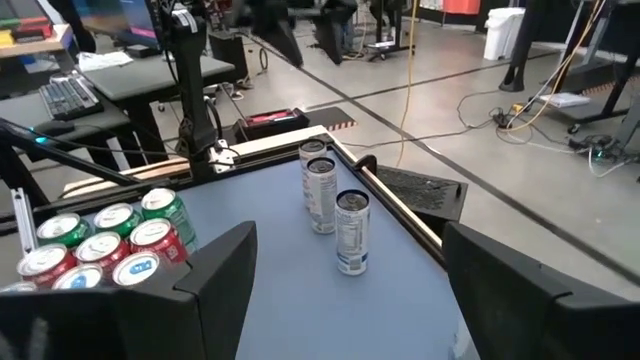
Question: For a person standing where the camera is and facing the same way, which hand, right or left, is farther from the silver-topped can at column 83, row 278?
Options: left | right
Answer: right

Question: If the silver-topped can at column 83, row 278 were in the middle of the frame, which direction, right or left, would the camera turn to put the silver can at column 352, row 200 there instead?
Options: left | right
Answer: right

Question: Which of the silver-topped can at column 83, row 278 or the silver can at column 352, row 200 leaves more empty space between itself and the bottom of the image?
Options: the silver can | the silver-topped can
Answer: the silver can

